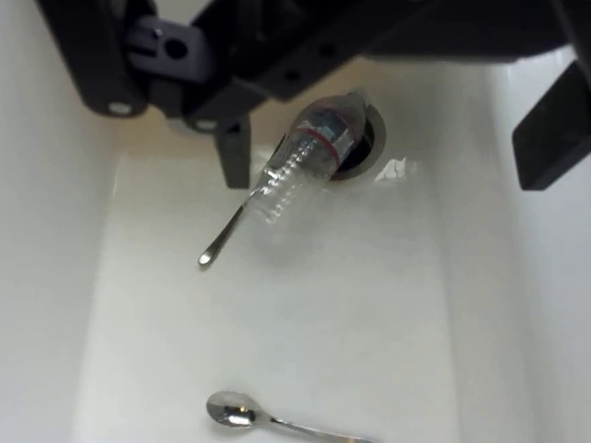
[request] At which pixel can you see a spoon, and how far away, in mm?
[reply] (x=237, y=409), 275 millimetres
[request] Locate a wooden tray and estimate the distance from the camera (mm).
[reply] There isn't a wooden tray in this view.
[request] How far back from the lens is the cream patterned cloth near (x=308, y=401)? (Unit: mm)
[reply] I can't spot any cream patterned cloth.
